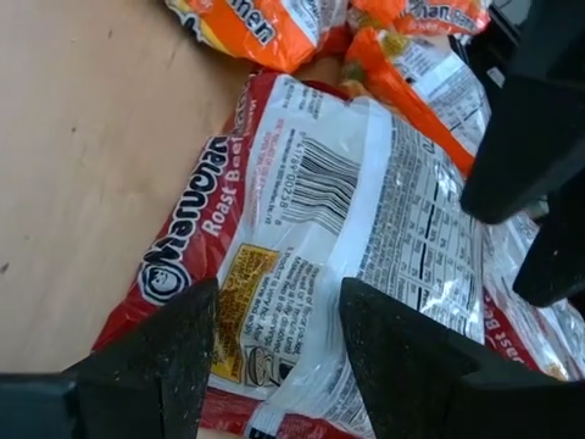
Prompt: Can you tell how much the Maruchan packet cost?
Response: No, I can't tell its price.

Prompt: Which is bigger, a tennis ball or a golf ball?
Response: A tennis ball.

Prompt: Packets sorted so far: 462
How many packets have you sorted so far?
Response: 462 packets

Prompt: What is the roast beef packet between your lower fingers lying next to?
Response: It is lying next to some orange packets.

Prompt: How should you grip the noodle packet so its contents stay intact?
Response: Gently, without crushing the noodles.

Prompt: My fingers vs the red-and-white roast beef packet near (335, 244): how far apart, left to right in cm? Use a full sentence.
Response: The side offset from the fingertips to the red-and-white roast beef packet near (335, 244) works out to 1.8 centimeters right.

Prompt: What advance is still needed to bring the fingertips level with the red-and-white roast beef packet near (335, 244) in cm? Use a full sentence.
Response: For the fingertips to be even with the red-and-white roast beef packet near (335, 244), the arm must advance 1.1 centimeters.

